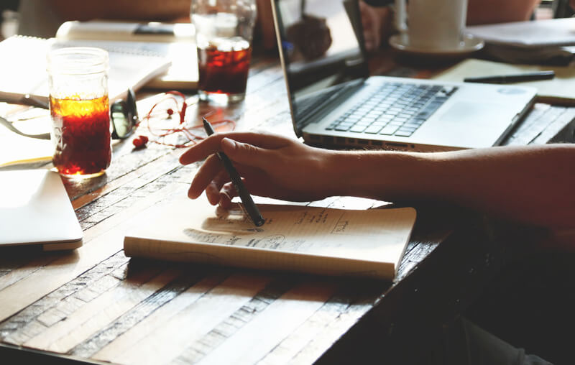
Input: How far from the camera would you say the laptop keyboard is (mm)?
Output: Around 1100 mm.
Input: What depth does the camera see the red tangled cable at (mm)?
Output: Around 1071 mm.
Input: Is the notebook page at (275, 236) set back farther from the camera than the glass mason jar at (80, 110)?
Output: No.
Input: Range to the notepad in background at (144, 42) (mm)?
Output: Around 1362 mm.
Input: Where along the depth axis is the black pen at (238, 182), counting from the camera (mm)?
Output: Around 844 mm.
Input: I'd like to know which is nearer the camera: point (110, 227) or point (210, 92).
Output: Point (110, 227).
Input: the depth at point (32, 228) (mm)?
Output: Around 815 mm.
